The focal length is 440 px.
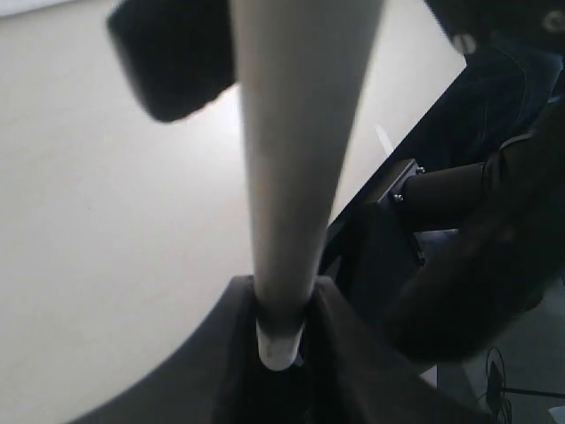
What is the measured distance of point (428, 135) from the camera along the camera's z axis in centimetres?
57.0

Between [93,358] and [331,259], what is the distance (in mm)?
252

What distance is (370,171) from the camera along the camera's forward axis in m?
0.475

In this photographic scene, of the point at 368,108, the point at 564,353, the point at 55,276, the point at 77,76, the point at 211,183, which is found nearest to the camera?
the point at 55,276

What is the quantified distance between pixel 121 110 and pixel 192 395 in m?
0.243

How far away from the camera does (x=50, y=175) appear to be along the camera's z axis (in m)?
0.238

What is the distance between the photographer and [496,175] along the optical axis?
400 millimetres

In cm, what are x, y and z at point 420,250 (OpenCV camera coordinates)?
(14.6, 4.1, 46.9)

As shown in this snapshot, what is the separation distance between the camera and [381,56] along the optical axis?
0.534 meters

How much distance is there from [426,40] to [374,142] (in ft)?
0.850

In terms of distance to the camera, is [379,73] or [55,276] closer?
[55,276]

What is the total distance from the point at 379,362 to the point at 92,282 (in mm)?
209

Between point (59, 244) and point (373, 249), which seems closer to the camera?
point (59, 244)

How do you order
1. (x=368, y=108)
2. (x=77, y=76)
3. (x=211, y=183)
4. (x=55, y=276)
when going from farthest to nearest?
(x=368, y=108) → (x=211, y=183) → (x=77, y=76) → (x=55, y=276)

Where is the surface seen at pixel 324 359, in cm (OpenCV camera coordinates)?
(0.8, 2.8, 8.5)

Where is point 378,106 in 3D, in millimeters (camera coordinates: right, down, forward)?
(113, -124, 510)

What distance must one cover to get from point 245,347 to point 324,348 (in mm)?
15

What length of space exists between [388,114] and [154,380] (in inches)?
19.56

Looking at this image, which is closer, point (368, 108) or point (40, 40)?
point (40, 40)

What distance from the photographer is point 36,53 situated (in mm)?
241

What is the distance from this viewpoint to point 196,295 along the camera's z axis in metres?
0.293

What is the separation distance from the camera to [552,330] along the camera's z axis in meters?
3.685

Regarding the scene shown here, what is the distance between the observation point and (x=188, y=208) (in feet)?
0.977
